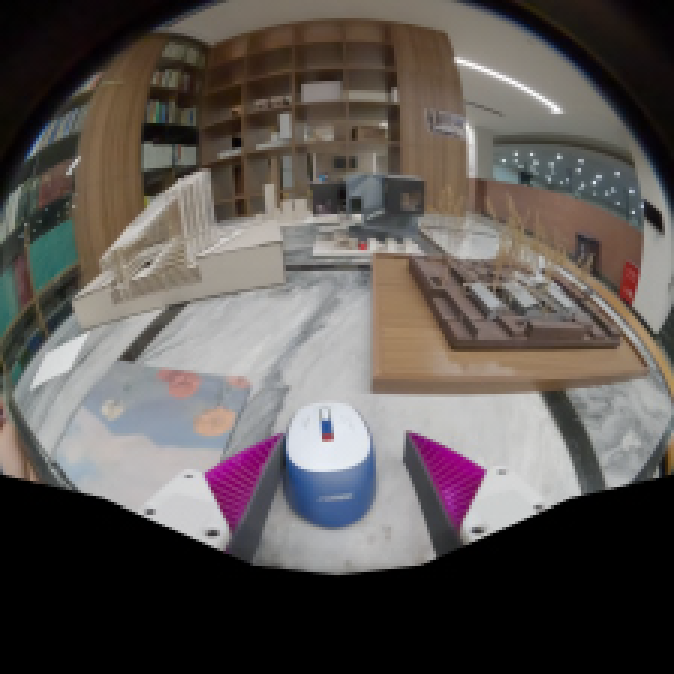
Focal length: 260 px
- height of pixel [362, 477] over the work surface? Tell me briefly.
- Its height is 5.0 cm.
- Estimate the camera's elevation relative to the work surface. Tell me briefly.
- It's 19.4 cm up.
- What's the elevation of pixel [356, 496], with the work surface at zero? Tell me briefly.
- Its height is 4.1 cm.
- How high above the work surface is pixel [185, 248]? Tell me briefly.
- It's 10.7 cm up.
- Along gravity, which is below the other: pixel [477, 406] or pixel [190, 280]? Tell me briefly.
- It's pixel [477, 406].
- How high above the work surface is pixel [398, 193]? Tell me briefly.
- Its height is 16.1 cm.
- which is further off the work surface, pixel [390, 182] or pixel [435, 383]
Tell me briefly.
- Pixel [390, 182] is higher.
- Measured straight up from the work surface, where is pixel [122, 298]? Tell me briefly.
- It's 4.5 cm up.
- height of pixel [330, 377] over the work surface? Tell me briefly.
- Its height is 0.0 cm.
